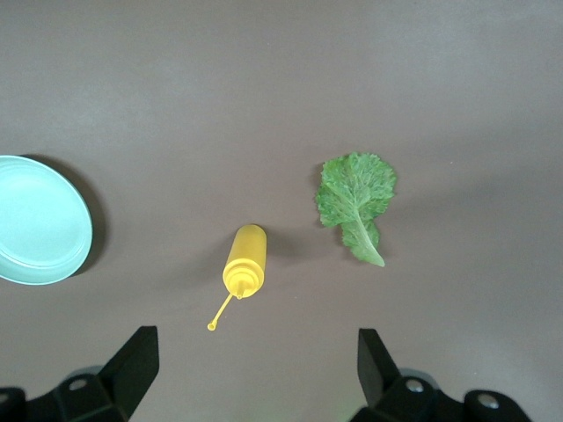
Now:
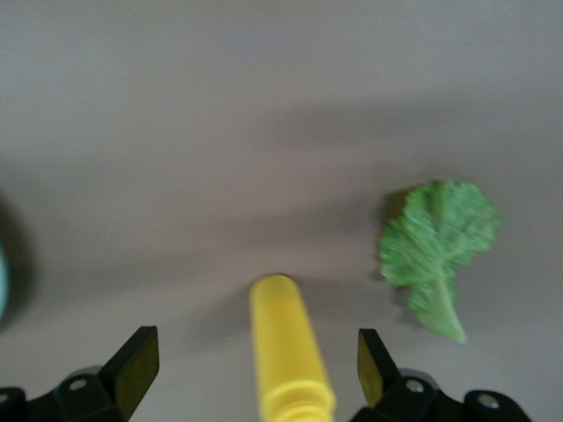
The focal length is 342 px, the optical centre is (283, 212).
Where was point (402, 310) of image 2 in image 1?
[343, 249]
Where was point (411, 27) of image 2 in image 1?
[311, 62]
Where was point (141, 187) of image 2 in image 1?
[164, 172]
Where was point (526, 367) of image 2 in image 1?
[457, 296]
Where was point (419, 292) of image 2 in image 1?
[347, 231]
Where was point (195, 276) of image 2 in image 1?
[200, 227]
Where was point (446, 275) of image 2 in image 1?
[364, 218]
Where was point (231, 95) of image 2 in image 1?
[210, 113]
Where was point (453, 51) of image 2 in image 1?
[341, 72]
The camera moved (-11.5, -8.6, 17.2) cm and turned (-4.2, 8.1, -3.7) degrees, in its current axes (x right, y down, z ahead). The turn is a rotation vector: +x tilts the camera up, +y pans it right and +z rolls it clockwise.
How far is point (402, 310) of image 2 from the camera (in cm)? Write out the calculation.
Same point in image 1: (343, 249)
Lens distortion: small
With the camera's turn undone = (343, 249) rotated by (4.2, -8.1, 3.7) degrees = (292, 226)
Disparity in x = 292 - 402 = -110 px
Pixels from centre = 292 - 283 = 9 px
Depth = (focal length * move right - pixels from centre * move ahead) / disparity = (342 * (-11.5) - 9 * 17.2) / (-110) = (-3933 - 154.8) / (-110) = -4087.8 / (-110) = 37.2 cm
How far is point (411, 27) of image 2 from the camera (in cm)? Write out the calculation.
Same point in image 1: (311, 62)
Lens distortion: small
With the camera's turn undone = (311, 62) rotated by (4.2, -8.1, 3.7) degrees = (273, 32)
Disparity in x = 273 - 411 = -138 px
Pixels from centre = 273 - 283 = -10 px
Depth = (focal length * move right - pixels from centre * move ahead) / disparity = (342 * (-11.5) - (-10) * 17.2) / (-138) = (-3933 - (-172)) / (-138) = -3761 / (-138) = 27.3 cm
